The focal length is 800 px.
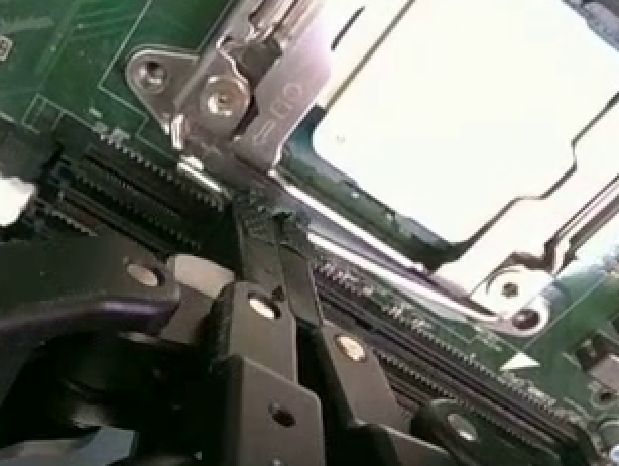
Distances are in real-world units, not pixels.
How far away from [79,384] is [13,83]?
2.65 inches

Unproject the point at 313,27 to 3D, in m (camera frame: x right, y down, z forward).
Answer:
(0.000, -0.034, 0.137)

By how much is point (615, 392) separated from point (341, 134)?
93 millimetres

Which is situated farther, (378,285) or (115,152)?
(378,285)

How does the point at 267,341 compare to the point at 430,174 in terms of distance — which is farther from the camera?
the point at 430,174

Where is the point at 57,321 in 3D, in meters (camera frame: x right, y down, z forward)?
(-0.030, 0.011, 0.093)

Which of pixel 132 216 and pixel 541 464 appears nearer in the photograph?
pixel 132 216

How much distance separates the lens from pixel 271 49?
0.458 ft

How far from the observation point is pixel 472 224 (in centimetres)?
15.7

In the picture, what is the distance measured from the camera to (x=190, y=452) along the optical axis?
3.53 inches

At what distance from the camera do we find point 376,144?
14.6 centimetres

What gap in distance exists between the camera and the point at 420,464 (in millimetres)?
97

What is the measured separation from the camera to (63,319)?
3.67 inches

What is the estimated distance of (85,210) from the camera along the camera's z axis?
0.153 meters

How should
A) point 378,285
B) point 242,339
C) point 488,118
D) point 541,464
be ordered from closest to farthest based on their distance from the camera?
point 242,339, point 488,118, point 378,285, point 541,464

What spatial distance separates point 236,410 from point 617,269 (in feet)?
0.366

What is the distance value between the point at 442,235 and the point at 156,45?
64 mm

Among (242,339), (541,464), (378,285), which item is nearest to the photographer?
(242,339)

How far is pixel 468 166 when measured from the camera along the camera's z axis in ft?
0.493

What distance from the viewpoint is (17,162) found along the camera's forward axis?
0.434ft

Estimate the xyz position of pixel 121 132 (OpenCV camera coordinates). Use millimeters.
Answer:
(-36, -19, 150)
